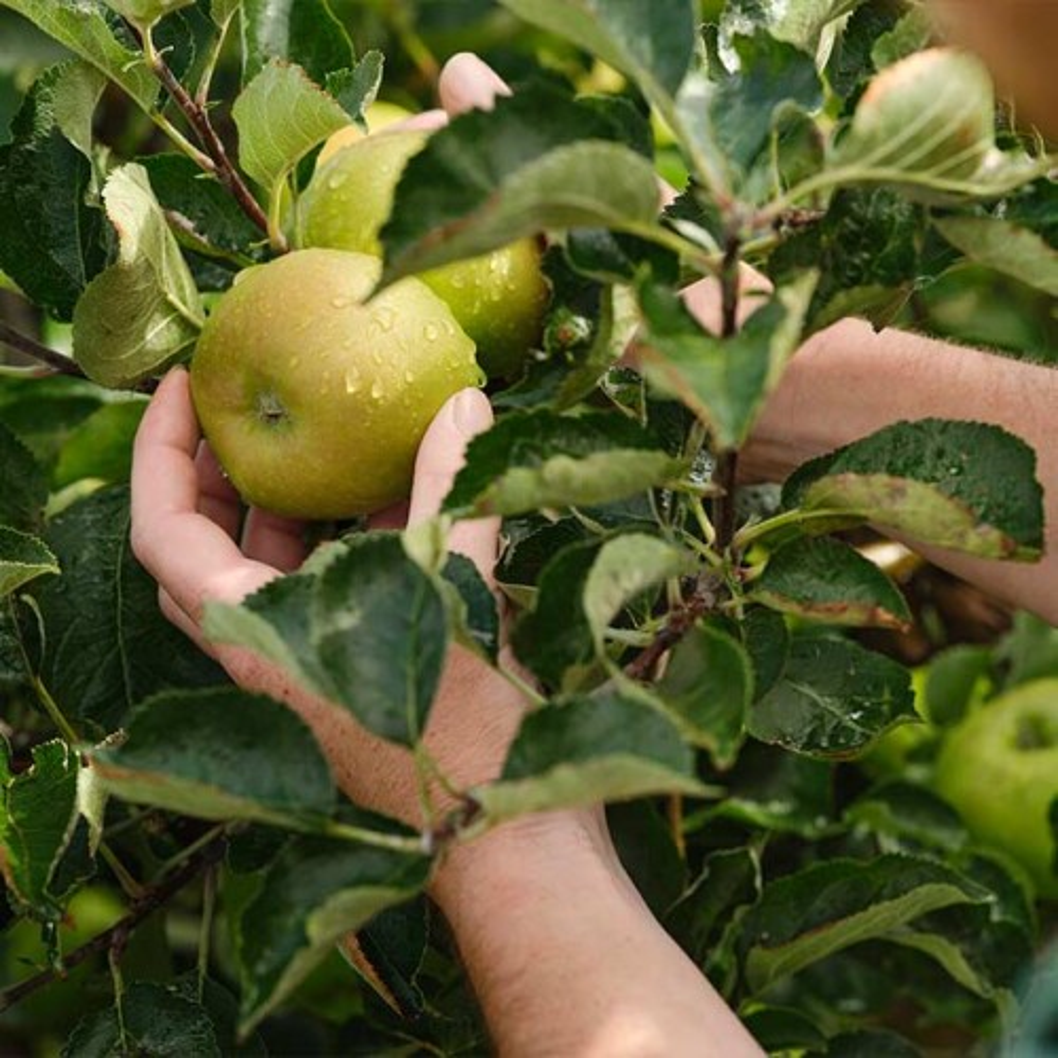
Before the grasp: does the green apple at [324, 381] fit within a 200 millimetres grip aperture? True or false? True.
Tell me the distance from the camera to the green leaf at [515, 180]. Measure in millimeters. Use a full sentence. The depth of the green leaf at [515, 180] is 553 millimetres.
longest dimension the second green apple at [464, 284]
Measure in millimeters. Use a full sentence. Physically, the second green apple at [464, 284] is about 82 millimetres in length.
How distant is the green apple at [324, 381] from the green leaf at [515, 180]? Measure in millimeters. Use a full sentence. Measured point to point, the green leaf at [515, 180] and the green apple at [324, 381] are 183 millimetres apart.
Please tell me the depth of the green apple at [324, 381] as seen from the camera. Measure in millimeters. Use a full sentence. From the viewpoint of this photo, the green apple at [324, 381] is 725 millimetres away.
